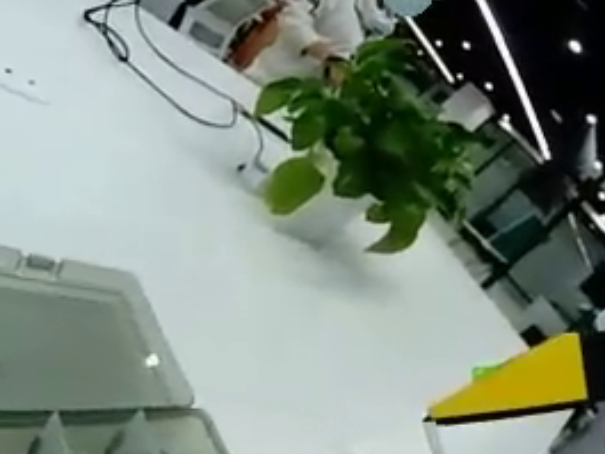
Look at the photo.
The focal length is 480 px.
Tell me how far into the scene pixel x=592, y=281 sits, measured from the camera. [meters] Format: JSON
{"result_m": 4.481}
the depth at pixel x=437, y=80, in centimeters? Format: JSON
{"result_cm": 525.7}
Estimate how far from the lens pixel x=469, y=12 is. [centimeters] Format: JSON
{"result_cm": 496.5}
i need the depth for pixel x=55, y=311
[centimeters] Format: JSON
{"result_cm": 27.2}
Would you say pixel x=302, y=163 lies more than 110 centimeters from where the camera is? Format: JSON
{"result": false}
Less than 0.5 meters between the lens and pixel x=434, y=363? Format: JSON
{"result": false}
